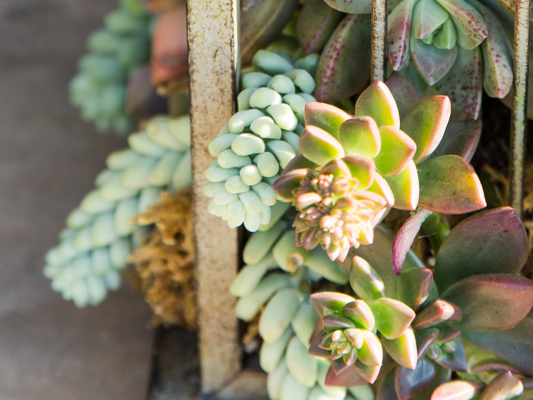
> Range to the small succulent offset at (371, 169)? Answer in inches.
17.4 in
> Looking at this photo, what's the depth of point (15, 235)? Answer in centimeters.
71.6 cm
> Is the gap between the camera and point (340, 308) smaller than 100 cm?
yes
